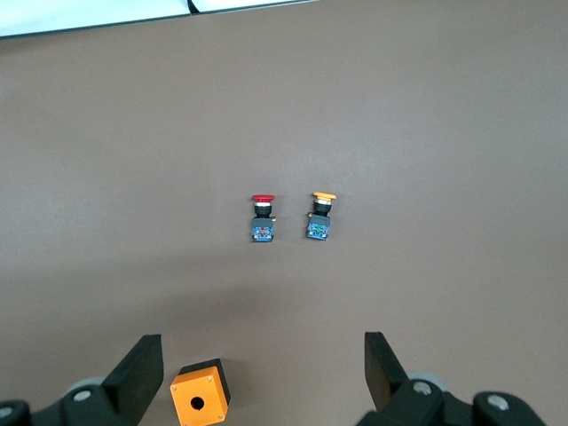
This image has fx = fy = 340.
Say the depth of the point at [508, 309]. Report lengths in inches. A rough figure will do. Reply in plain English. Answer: The z-distance from the camera to the point at [508, 309] is 24 inches.
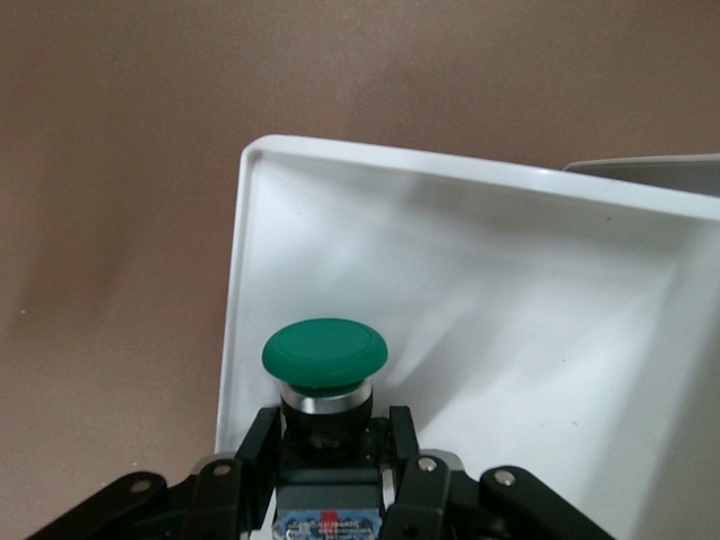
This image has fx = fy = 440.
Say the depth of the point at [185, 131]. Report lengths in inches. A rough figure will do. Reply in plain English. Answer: The z-distance from the camera to the point at [185, 131] is 8 inches.
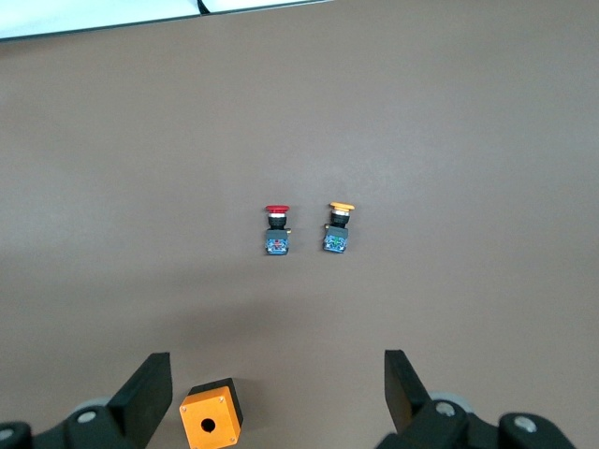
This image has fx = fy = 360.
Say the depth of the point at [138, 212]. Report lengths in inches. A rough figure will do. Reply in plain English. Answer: The z-distance from the camera to the point at [138, 212] is 23 inches.
